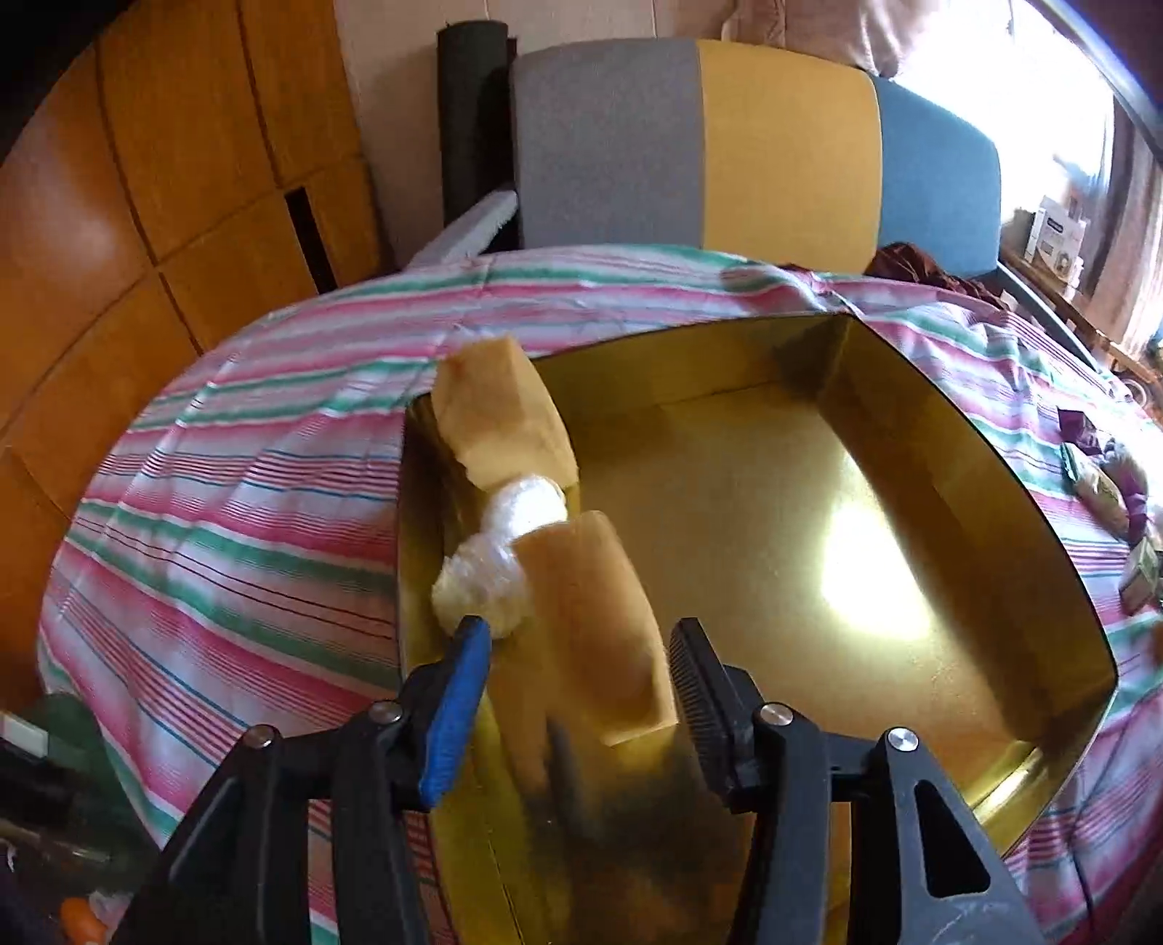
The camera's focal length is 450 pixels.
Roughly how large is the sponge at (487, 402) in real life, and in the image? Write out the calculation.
Actual span ≈ 6.2 cm
Endpoints: (461, 348), (524, 475)
Span in the image = √((524 - 461)² + (475 - 348)²) = 142 px
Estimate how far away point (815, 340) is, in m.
0.24
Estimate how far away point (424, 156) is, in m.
0.89
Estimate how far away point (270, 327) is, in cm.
43.8
